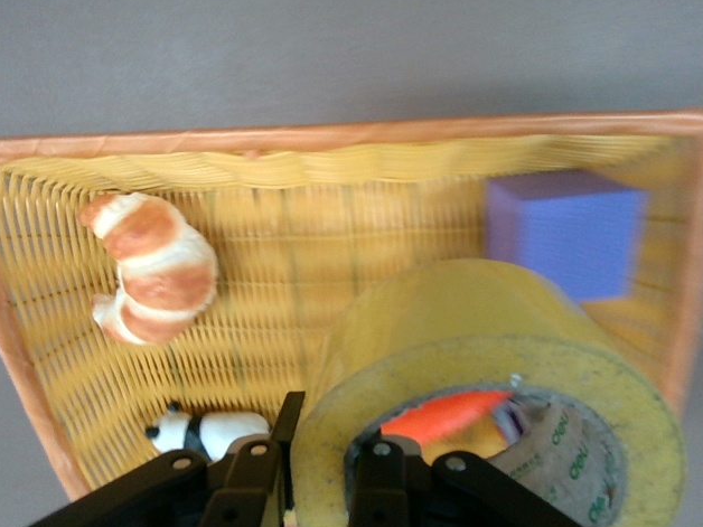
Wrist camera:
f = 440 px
[INFO] camera range to pixel (62, 116) (mm): 268
[INFO] distance from camera to pixel (156, 358) (mm): 319
[INFO] closest between pixel (317, 420) and pixel (341, 223): pixel (317, 420)
